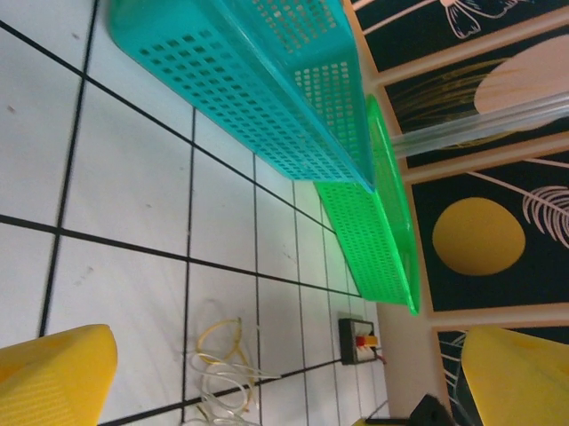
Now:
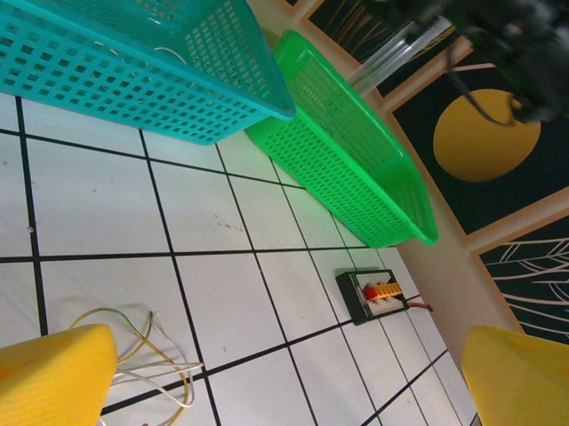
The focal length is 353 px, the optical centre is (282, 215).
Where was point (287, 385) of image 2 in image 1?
[299, 405]
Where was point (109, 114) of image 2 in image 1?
[247, 140]
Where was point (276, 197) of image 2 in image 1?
[317, 237]
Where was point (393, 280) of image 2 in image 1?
[372, 333]
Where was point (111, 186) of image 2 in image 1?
[232, 204]
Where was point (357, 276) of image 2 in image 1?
[355, 324]
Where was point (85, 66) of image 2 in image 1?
[271, 115]
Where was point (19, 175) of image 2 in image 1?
[187, 181]
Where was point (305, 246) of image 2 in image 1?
[326, 286]
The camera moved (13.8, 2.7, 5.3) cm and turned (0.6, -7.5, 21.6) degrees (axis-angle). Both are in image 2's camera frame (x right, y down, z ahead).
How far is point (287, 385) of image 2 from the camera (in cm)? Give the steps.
Match in image 1: (299, 405)
Lens distortion: small
Without the rotation = (299, 405) rotated by (-0.6, 7.5, -21.6) degrees = (417, 386)
Shift in x = 417 - 287 = 130 px
Pixels from centre = 417 - 282 = 135 px
Depth = (focal length × move right - pixels from centre × move ahead) / shift = (353 × 13.8 - 135 × 5.3) / 130 = (4871.4 - 715.5) / 130 = 4155.9 / 130 = 32.0 cm
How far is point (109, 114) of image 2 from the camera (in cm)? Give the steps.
Match in image 1: (247, 140)
Lens distortion: small
Without the rotation = (247, 140) rotated by (-0.6, 7.5, -21.6) degrees = (268, 154)
Shift in x = 268 - 109 = 159 px
Pixels from centre = 268 - 282 = -14 px
Depth = (focal length × move right - pixels from centre × move ahead) / shift = (353 × 13.8 - (-14) × 5.3) / 159 = (4871.4 - (-74.2)) / 159 = 4945.6 / 159 = 31.1 cm
